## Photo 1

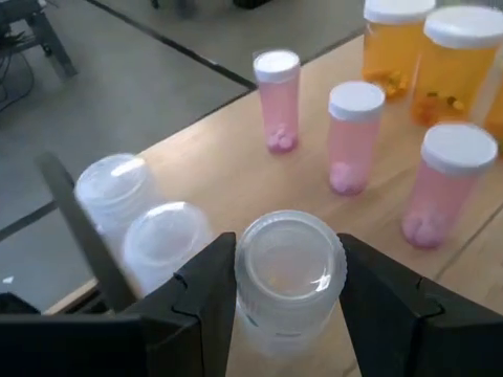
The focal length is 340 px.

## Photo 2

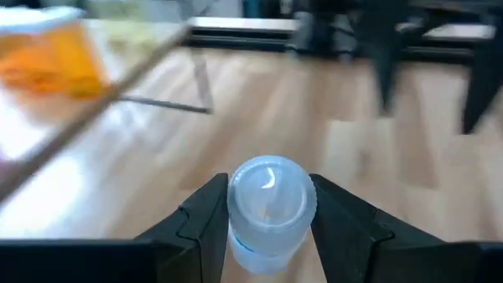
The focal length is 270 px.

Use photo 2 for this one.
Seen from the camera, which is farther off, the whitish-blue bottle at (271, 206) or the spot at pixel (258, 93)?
The spot at pixel (258, 93).

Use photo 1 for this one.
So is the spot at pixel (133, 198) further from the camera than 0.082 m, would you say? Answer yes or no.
Yes.

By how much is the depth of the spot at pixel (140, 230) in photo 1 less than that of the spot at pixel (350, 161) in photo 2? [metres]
0.227 m.

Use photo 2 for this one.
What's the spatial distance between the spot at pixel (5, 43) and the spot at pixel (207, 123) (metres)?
Around 0.264 m.

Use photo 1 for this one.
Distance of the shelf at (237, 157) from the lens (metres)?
Around 0.241 m.

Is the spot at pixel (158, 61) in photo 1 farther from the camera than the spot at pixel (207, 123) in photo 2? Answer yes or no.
Yes.

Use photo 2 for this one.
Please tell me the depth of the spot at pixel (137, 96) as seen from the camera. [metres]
Around 0.524 m.

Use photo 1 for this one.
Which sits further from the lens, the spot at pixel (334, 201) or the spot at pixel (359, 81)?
The spot at pixel (359, 81).

